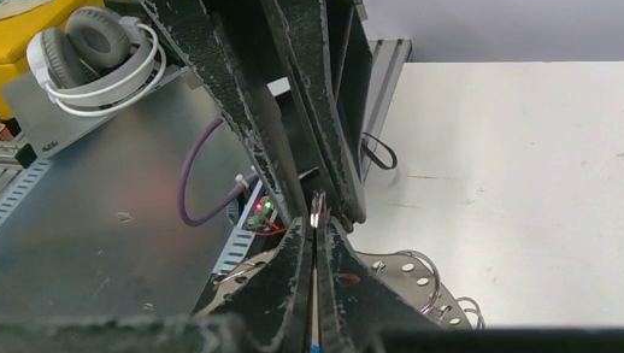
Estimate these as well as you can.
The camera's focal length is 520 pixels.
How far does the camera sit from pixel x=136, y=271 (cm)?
56.4 cm.
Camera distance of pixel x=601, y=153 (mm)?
517 mm.
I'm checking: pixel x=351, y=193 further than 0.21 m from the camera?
No.
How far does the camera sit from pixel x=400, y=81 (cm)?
68.2 cm.
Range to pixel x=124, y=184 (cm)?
67.2 cm.
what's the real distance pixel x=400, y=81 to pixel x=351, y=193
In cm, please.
54.6 cm.
